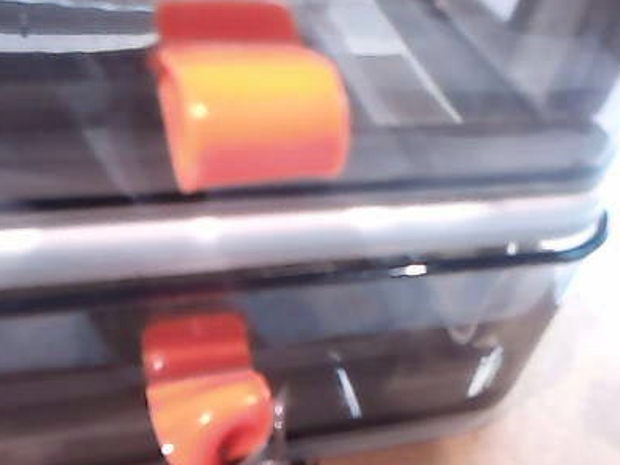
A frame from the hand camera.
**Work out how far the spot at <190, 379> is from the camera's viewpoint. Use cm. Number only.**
11.4

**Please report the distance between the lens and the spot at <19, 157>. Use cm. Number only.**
10.1

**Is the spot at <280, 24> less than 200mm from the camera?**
yes

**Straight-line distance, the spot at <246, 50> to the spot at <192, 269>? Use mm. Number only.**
35

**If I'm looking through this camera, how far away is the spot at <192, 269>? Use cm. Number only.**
11.1

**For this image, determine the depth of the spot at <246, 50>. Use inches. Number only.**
3.7

